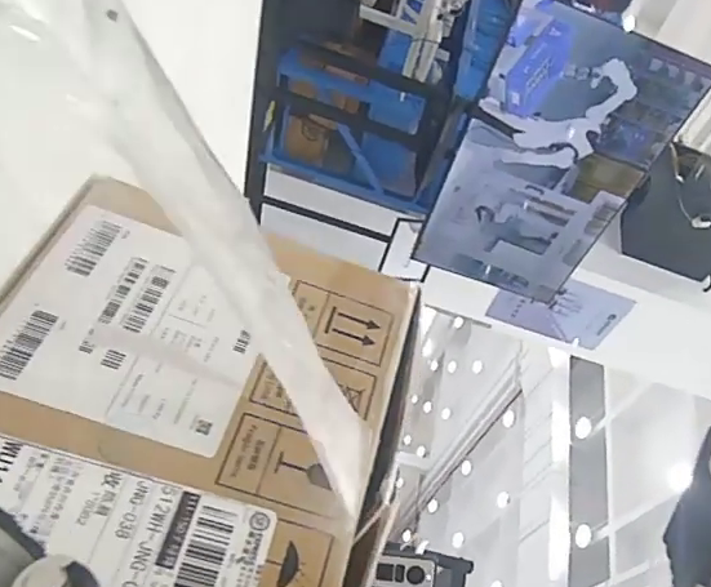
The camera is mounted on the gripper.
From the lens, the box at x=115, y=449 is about 0.7 ft away.
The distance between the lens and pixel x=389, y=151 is 11.6 ft.
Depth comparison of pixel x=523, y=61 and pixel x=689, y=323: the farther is pixel x=689, y=323.
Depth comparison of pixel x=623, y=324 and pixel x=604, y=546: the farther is pixel x=604, y=546.
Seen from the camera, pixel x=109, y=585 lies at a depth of 0.6 ft.
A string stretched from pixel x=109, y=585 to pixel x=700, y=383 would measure 15.9 ft.
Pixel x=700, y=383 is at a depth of 14.0 ft.
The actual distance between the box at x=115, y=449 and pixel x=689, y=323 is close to 14.5 ft.
